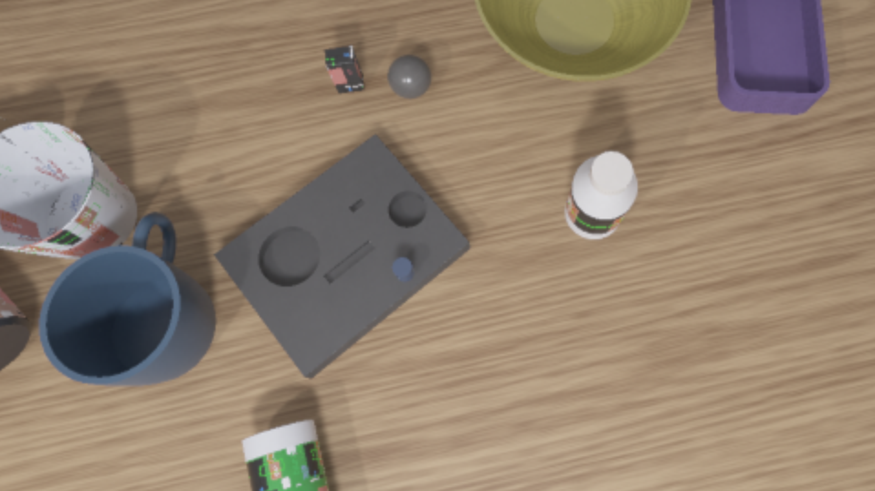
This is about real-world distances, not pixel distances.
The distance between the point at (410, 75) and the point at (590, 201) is 19.9 cm.
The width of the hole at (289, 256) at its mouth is 5.1 cm.
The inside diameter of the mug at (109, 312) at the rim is 8.9 cm.
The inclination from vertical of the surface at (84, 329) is 4°.
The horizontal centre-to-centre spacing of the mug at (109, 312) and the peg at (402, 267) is 20.6 cm.
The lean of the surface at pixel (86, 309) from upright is 3°.
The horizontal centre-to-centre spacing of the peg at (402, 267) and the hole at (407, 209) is 5.4 cm.
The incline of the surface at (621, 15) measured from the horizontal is 35°.
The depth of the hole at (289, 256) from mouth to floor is 1.3 cm.
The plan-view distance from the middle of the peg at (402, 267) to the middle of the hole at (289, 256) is 9.6 cm.
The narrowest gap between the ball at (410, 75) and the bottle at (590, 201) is 15.8 cm.
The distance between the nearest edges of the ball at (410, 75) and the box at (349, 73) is 2.4 cm.
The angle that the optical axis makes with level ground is 75°.
